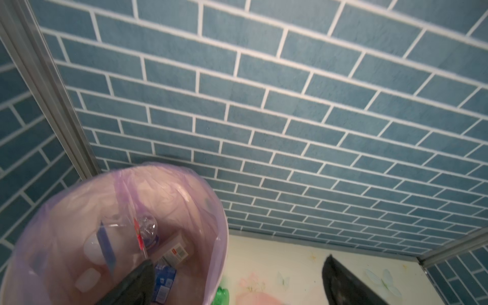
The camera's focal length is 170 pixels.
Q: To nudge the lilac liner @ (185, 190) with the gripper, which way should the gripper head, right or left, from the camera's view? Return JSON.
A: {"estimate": "left"}
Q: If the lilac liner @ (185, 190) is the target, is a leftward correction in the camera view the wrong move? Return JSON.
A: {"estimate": "no"}
